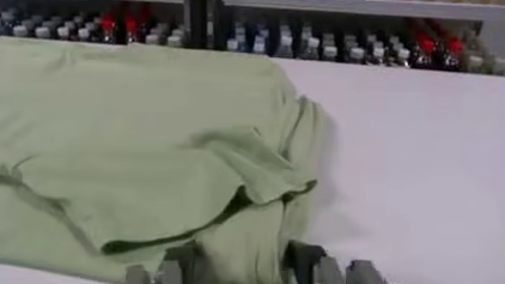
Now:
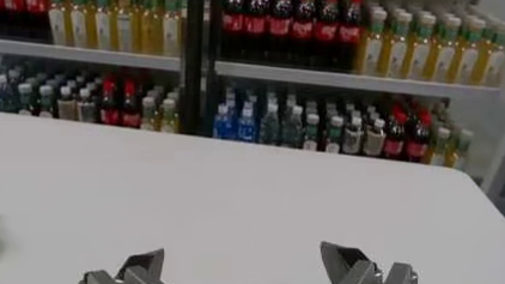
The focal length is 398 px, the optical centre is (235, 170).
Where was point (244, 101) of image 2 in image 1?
[255, 35]
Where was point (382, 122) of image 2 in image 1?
[406, 52]
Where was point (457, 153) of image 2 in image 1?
hidden
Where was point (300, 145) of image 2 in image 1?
hidden
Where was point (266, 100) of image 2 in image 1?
[279, 33]
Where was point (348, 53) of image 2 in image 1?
out of view
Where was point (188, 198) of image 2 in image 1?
[195, 114]
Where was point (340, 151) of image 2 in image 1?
hidden
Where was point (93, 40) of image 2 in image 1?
out of view
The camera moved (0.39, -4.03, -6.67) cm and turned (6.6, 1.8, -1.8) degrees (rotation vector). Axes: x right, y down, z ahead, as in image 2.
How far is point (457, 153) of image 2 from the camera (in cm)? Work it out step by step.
Match in image 1: hidden, so can't triangulate
Estimated depth ≈ 129.1 cm
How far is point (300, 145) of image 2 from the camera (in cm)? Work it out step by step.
Match in image 1: hidden, so can't triangulate
Estimated depth ≈ 134.7 cm
